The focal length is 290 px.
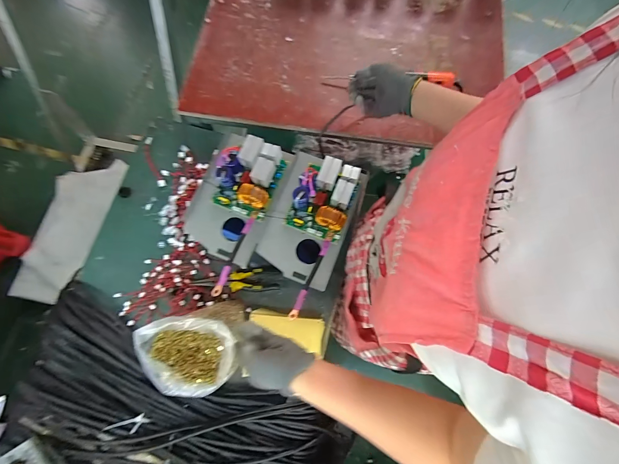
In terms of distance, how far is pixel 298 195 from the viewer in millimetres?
588

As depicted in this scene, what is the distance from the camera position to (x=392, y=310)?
0.878ft

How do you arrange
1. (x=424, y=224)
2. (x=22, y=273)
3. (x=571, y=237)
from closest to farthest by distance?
(x=571, y=237) < (x=424, y=224) < (x=22, y=273)

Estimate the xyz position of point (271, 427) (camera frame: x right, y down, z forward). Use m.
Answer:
(-0.074, 0.385, 0.569)

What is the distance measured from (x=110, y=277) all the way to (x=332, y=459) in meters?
0.647

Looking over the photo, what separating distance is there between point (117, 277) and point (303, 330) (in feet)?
1.492

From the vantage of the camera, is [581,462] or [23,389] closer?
[581,462]

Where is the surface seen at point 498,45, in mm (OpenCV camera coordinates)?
(498, -492, 761)

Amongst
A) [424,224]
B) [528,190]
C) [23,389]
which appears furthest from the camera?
[23,389]

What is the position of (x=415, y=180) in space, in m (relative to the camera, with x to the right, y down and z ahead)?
(0.114, -0.055, 0.309)

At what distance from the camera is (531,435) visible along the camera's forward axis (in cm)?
15.6

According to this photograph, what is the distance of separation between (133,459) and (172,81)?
1.106 meters

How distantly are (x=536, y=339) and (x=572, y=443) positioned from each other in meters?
0.048

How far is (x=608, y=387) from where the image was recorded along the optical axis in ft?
0.441

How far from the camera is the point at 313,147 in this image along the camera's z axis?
1159 millimetres

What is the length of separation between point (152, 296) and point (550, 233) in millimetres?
716

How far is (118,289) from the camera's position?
2.189 feet

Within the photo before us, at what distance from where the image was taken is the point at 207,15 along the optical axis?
2.536 feet

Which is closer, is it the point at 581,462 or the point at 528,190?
the point at 581,462

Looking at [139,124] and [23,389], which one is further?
[139,124]

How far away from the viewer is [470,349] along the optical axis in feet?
0.624

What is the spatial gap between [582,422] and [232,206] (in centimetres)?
58.2

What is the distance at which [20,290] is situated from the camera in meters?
1.216
